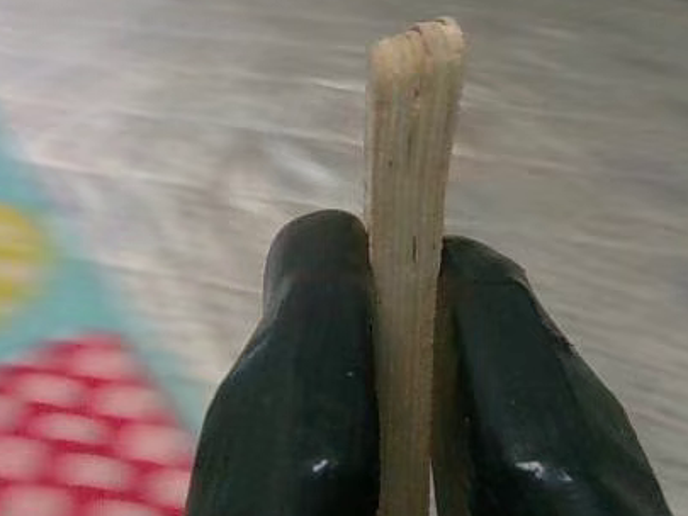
Q1. ok so the point at (x=24, y=82) and the point at (x=177, y=406), which one is further away from the camera in this shot
A1. My answer is the point at (x=24, y=82).

Q2. Estimate depth: the point at (x=107, y=318).
A2. It's about 377 mm away.

Q3. Which of the two, the point at (x=68, y=275) or the point at (x=675, y=437), is further from the camera?
A3. That's the point at (x=68, y=275).

Q4. From the camera, how far is the point at (x=152, y=413)?
A4. 327 mm, roughly.

